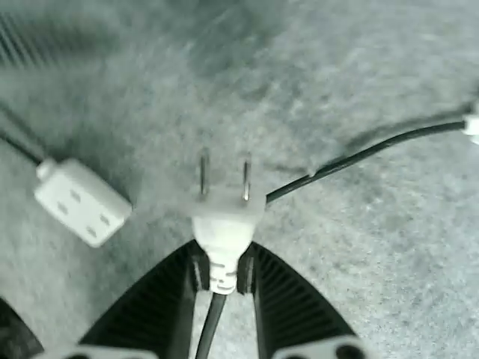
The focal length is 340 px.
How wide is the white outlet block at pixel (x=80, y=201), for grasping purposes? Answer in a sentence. Side to side, the width of the white outlet block at pixel (x=80, y=201) is about 3.5cm.
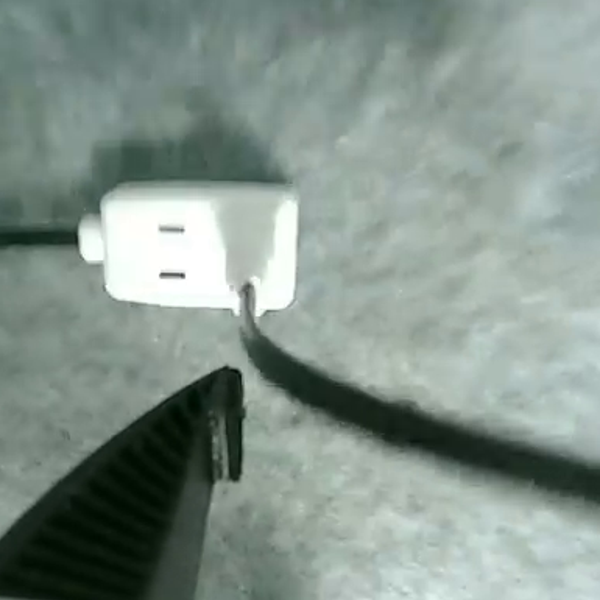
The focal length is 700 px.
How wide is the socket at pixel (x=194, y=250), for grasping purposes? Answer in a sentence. Side to side, the width of the socket at pixel (x=194, y=250) is about 3.1cm.
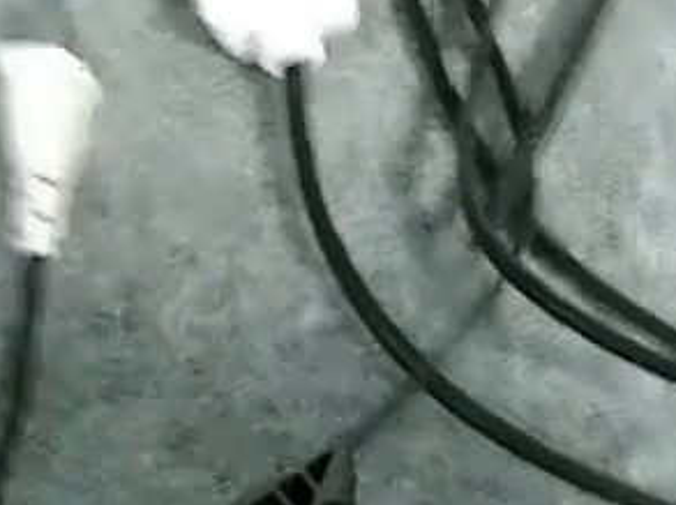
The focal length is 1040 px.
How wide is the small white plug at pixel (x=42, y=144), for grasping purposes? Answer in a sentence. Side to side, the width of the small white plug at pixel (x=42, y=144) is about 1.8cm.
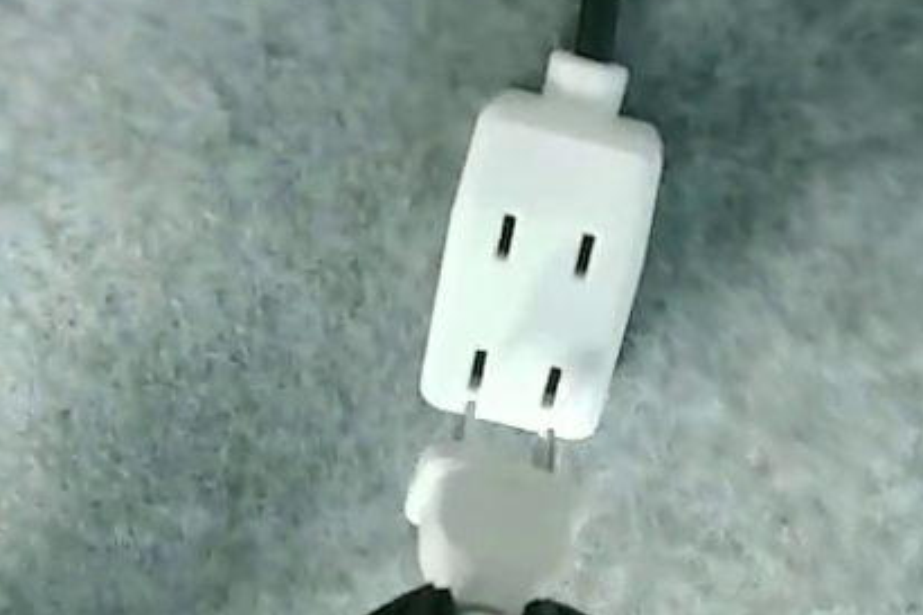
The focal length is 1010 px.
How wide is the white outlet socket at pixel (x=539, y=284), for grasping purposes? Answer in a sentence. Side to side, the width of the white outlet socket at pixel (x=539, y=284) is about 2.9cm.
